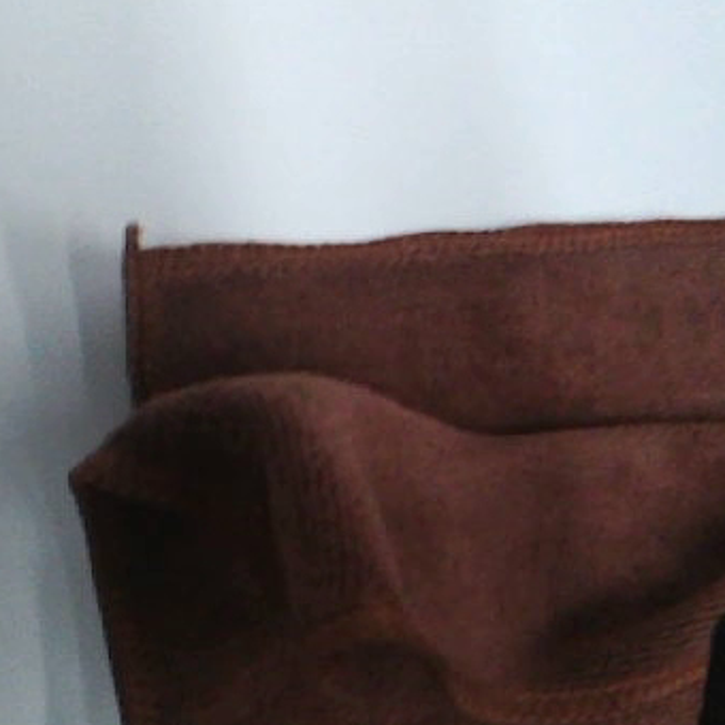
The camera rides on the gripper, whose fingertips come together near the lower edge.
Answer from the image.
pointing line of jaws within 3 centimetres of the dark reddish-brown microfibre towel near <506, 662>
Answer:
No
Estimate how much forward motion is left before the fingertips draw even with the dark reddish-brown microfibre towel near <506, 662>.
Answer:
53 millimetres
